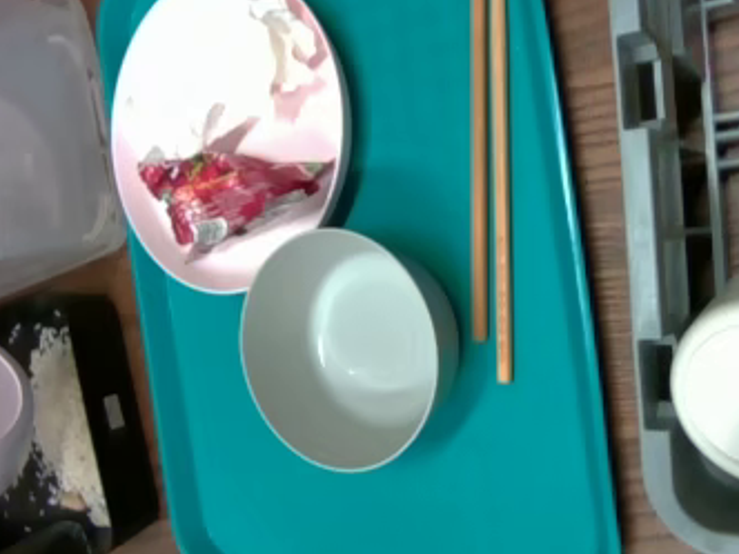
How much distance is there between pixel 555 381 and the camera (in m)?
0.340

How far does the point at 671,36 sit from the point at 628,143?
0.173 feet

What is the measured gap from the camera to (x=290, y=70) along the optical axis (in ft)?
1.343

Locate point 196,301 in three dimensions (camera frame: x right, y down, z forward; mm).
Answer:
(-109, 16, 478)

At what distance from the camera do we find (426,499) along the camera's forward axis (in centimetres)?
38.6

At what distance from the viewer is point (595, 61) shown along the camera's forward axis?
1.050 ft

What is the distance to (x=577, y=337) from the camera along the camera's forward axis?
331 millimetres

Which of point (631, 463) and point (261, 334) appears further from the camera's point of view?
point (261, 334)

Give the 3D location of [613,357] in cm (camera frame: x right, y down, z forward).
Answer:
(11.2, 3.7, 32.2)

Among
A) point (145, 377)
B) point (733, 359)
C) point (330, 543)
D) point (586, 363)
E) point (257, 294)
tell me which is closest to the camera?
point (733, 359)

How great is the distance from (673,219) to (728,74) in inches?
3.85

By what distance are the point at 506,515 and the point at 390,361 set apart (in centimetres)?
10.0

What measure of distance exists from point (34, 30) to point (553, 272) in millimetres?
372

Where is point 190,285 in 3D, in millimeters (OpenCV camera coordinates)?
(-107, 6, 450)

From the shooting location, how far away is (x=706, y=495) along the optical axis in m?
0.223

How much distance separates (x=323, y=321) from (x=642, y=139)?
9.16 inches

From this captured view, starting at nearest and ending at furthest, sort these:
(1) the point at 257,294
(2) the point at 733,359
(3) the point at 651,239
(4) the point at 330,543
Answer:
(2) the point at 733,359 < (3) the point at 651,239 < (1) the point at 257,294 < (4) the point at 330,543

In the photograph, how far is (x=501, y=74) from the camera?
0.341m

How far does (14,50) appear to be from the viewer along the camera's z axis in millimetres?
470

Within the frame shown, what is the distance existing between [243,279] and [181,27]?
15.6cm

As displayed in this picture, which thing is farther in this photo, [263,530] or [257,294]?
[263,530]

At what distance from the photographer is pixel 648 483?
0.728 feet

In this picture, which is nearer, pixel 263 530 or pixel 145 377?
pixel 263 530
